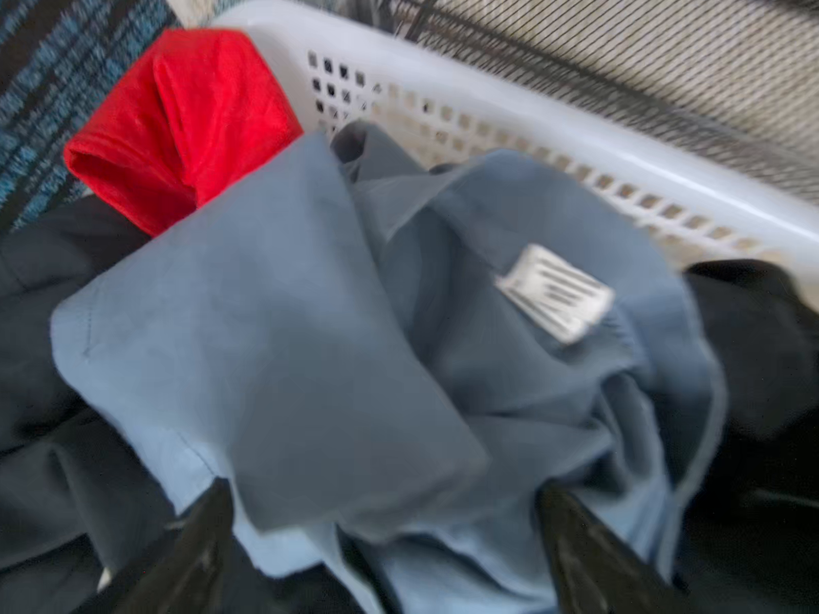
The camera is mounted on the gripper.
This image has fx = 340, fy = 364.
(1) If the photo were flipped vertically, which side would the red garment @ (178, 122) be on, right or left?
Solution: Left
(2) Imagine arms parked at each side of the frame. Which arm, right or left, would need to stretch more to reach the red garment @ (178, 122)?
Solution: Right
